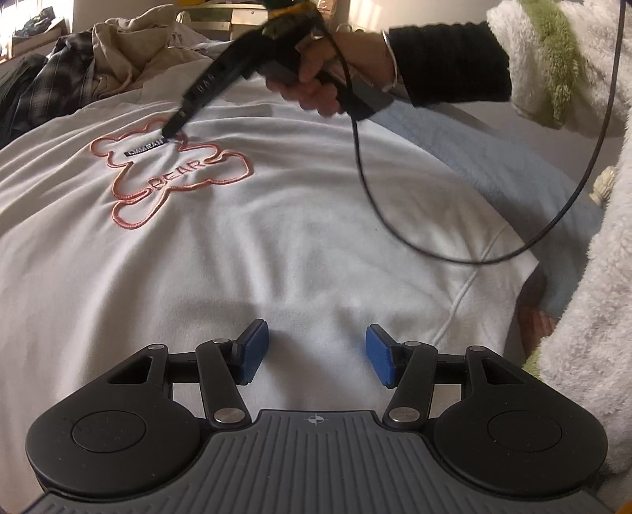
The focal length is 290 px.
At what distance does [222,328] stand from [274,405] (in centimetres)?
4.9

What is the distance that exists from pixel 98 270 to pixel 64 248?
0.144 feet

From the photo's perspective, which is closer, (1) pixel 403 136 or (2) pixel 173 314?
(2) pixel 173 314

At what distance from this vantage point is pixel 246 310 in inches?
6.27

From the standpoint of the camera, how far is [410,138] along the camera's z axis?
38.9 cm

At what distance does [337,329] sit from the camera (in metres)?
0.163

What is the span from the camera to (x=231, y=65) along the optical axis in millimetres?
196

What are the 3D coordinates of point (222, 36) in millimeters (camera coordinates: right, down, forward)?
(-561, -1321, 1309)

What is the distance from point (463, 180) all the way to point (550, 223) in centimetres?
16.0

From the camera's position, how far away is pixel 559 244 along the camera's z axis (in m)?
0.310

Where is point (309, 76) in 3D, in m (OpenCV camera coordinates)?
(-0.008, -0.166, 0.231)

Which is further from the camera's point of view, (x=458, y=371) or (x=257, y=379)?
(x=257, y=379)

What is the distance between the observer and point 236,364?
0.094 metres

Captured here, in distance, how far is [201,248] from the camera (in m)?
0.180

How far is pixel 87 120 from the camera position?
26.0cm

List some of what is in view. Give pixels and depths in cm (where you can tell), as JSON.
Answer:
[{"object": "white sweatshirt", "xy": [316, 217], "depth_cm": 22.5}, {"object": "black cable", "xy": [386, 224]}, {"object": "fluffy sleeve", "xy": [588, 277]}]

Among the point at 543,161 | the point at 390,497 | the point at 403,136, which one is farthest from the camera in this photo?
the point at 543,161

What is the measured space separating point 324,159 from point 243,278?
0.168m
